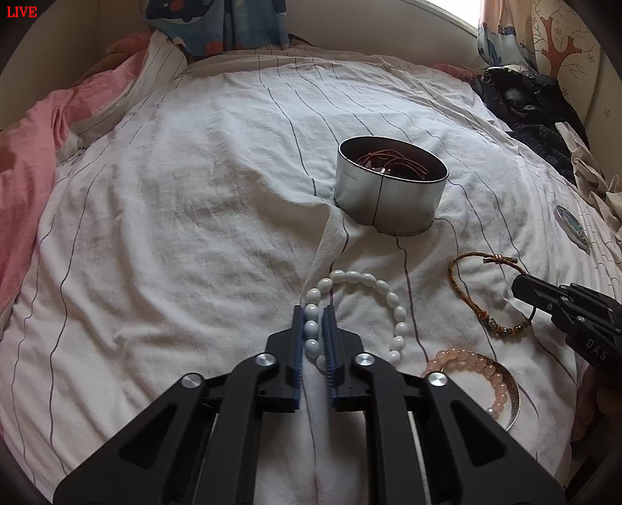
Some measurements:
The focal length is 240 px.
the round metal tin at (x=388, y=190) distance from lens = 15.9 cm
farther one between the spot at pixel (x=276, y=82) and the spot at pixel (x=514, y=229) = The spot at pixel (x=276, y=82)
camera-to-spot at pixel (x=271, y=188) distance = 16.2 cm
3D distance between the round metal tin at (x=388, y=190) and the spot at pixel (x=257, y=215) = 9.4 cm
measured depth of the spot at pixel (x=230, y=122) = 25.9 cm
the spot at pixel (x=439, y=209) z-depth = 19.3 cm
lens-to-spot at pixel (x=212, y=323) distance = 11.5 cm
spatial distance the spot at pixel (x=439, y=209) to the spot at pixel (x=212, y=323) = 20.1 cm
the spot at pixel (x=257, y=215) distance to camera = 16.2 cm
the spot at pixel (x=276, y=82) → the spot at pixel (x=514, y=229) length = 54.7 cm
